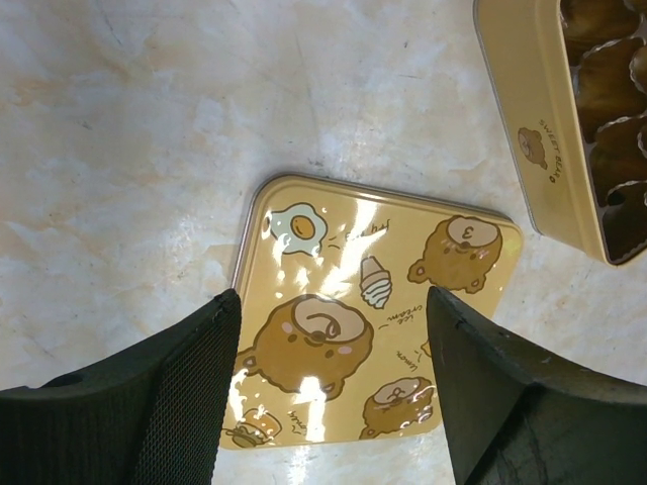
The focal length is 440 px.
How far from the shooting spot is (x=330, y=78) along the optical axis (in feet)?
0.729

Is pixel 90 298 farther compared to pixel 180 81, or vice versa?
pixel 90 298

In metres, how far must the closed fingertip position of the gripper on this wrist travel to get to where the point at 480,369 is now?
0.061

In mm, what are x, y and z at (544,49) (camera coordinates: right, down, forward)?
(103, -90, 199)

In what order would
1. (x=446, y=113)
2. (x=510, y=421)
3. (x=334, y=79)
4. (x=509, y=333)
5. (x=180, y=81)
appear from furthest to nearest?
(x=446, y=113), (x=334, y=79), (x=180, y=81), (x=509, y=333), (x=510, y=421)

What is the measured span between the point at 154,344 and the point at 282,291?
0.153m

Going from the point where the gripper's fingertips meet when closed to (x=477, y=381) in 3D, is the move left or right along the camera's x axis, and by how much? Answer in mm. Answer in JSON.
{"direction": "right", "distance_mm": 32}

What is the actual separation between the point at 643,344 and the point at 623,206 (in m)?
0.226

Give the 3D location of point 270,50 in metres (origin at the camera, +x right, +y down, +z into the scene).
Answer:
(-0.025, -0.092, 0.208)

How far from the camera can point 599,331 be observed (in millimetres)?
380

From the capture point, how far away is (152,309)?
0.241m

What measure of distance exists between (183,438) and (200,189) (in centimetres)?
15.5

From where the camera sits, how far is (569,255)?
32.9 centimetres

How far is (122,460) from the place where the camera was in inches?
2.47

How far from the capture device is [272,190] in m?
0.225

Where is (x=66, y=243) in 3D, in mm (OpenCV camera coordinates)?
(-125, 0, 214)

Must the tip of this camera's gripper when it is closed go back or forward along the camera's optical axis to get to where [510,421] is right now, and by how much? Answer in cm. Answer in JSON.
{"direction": "back", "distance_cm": 6.6}

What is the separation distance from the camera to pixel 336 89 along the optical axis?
0.225 meters

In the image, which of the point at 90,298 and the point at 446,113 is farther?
the point at 446,113

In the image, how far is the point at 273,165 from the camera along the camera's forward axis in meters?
0.231

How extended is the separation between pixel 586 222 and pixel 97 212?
0.861 feet

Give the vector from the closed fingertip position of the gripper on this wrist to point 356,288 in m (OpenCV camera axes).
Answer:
(0.016, 0.008, 0.114)

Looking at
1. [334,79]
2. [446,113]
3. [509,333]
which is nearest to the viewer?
[509,333]

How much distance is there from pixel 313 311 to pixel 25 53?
0.185m

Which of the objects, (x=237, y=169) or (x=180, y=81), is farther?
(x=237, y=169)

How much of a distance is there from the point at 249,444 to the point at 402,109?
0.228m

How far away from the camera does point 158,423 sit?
0.247 ft
